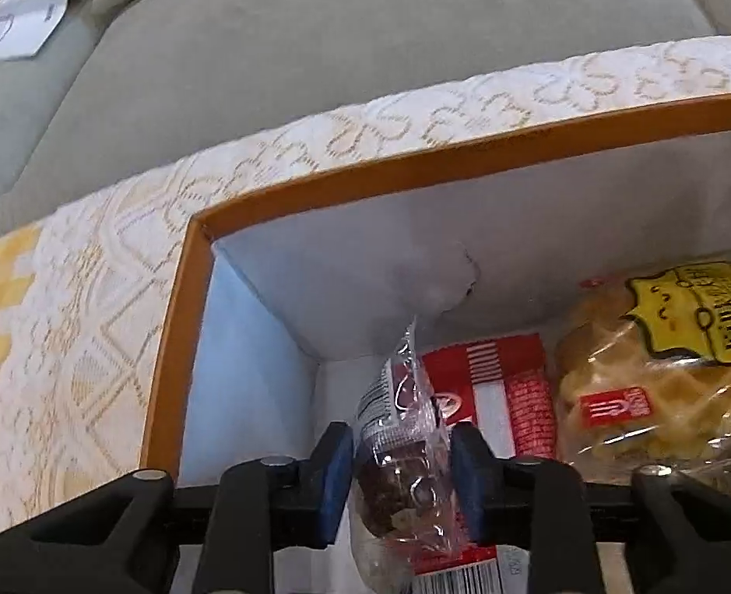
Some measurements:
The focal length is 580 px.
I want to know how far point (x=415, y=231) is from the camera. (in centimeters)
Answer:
22.0 cm
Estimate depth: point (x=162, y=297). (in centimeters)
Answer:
36.0 cm
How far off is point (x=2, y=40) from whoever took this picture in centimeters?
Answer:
70.7 cm
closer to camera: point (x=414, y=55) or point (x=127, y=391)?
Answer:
point (x=127, y=391)
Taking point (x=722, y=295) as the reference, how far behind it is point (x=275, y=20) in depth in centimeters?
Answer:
36.0 cm
